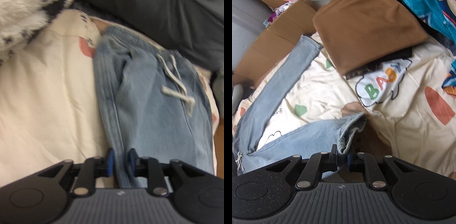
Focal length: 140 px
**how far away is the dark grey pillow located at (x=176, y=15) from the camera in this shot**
287 mm

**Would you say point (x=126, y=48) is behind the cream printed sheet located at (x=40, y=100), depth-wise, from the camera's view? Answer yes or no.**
yes

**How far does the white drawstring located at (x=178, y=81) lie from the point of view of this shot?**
316 mm

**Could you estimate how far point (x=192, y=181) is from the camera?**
59 mm

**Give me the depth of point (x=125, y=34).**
242 mm

